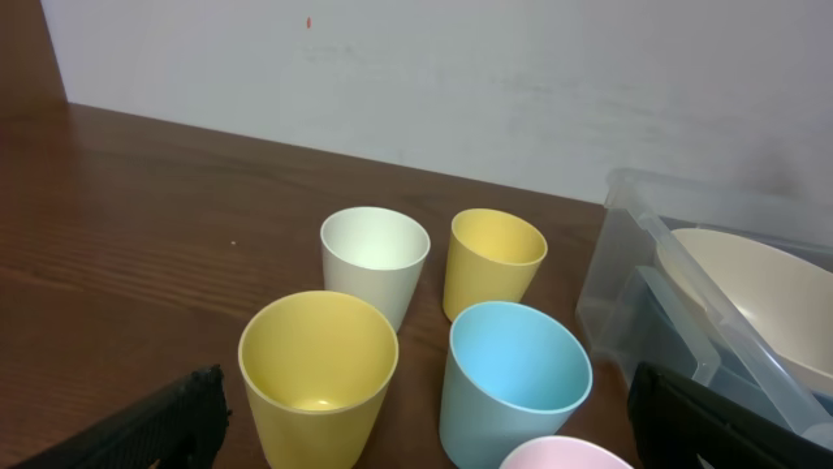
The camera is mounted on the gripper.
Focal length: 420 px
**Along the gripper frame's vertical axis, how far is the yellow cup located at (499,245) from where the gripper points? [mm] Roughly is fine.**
The gripper's vertical error to the yellow cup located at (499,245), expressed in its own frame, is 93 mm down.

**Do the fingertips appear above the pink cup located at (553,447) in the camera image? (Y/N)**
Y.

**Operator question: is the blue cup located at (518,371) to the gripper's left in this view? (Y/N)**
N

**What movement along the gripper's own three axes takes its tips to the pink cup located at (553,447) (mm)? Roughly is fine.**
The move is 65 mm right, 107 mm down and 65 mm forward.

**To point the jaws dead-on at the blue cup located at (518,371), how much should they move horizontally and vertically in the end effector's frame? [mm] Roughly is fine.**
Aligning the claw with the blue cup located at (518,371) in gripper coordinates takes 64 mm right and 126 mm down.

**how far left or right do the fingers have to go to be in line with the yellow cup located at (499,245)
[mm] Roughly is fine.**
About 68 mm right.

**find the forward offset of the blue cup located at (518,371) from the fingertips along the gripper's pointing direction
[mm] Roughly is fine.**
It's 134 mm.

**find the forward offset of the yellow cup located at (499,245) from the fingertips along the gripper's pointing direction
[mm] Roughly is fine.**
Roughly 247 mm ahead of the tips.

